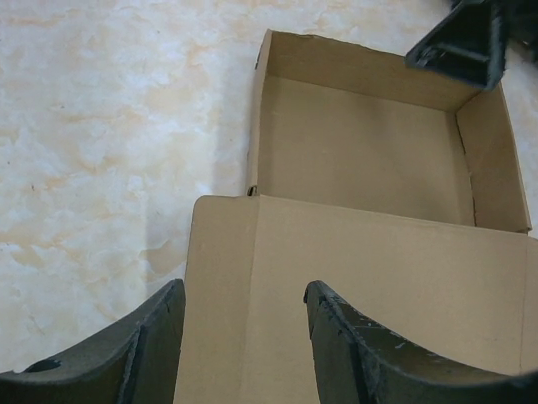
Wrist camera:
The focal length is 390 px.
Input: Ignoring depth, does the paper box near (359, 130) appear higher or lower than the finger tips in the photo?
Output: higher
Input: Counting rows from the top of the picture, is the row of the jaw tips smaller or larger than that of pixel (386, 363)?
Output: smaller
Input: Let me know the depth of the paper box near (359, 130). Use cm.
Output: 43.9cm
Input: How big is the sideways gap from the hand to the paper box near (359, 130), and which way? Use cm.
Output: 12.2cm right
